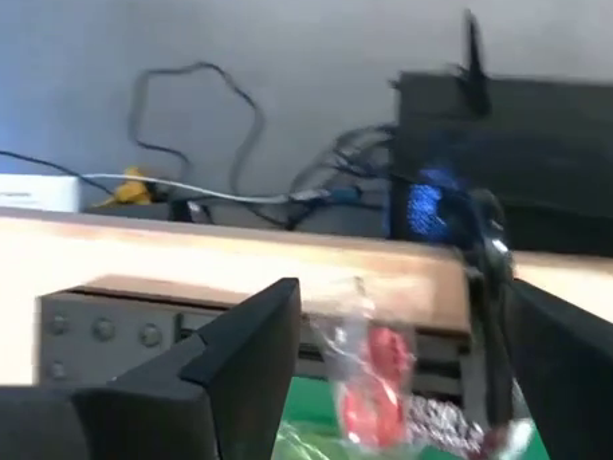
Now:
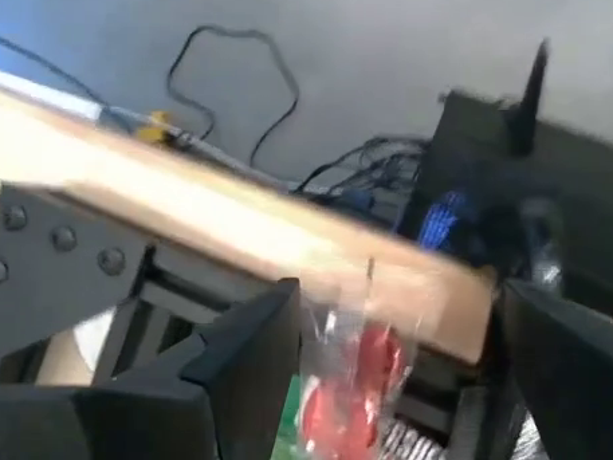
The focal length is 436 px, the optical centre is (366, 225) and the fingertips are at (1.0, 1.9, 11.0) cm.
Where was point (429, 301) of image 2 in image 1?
[419, 292]
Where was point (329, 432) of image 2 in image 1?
[365, 422]
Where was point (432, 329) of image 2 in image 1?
[426, 315]
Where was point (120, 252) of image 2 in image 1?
[153, 327]
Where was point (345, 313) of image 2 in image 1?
[350, 324]
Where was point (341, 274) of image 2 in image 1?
[337, 291]
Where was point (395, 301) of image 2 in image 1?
[387, 300]
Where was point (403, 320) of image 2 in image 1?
[398, 314]
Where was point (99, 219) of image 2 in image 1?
[128, 303]
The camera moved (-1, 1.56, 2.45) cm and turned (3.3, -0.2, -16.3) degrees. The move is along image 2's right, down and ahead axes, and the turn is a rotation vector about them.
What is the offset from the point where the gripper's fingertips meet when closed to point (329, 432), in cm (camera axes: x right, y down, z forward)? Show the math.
Same point in image 1: (365, 422)
Lens distortion: small
With the camera's turn undone = (365, 422) rotated by (-3.3, 0.2, 16.3) degrees = (306, 444)
Disparity in x = 306 - 329 = -23 px
Pixels from centre = 306 - 366 = -60 px
Depth = (focal length × move right - pixels from centre × move ahead) / disparity = (436 × (-1) - (-60) × 2.45) / (-23) = (-436 - (-147)) / (-23) = -289 / (-23) = 12.6 cm
Right of the camera = (x - centre x) × depth / focal length = (329 - 366) × 12.6 / 436 = -1.1 cm
Down from the camera = (y - centre y) × depth / focal length = (432 - 225) × 12.6 / 436 = 6.0 cm
From the fingertips = (right, down, depth) - fingertips = (-1.1, 6.0, 12.6) - (1.0, 1.9, 11.0) = (-2.1, 4.1, 1.6) cm
Would closing now pinch that exact spot? no
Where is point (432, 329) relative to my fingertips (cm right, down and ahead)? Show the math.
Same point in image 1: (426, 315)
Lens distortion: small
With the camera's turn undone = (426, 315) rotated by (-3.3, 0.2, 16.3) degrees = (397, 355)
Disparity in x = 397 - 432 = -35 px
Pixels from centre = 397 - 366 = 31 px
Depth = (focal length × move right - pixels from centre × move ahead) / disparity = (436 × (-1) - 31 × 2.45) / (-35) = (-436 - 75.95) / (-35) = -511.95 / (-35) = 14.6 cm
Right of the camera = (x - centre x) × depth / focal length = (432 - 366) × 14.6 / 436 = 2.2 cm
Down from the camera = (y - centre y) × depth / focal length = (329 - 225) × 14.6 / 436 = 3.5 cm
From the fingertips = (right, down, depth) - fingertips = (2.2, 3.5, 14.6) - (1.0, 1.9, 11.0) = (1.2, 1.6, 3.6) cm
Would closing now pinch that exact spot? no
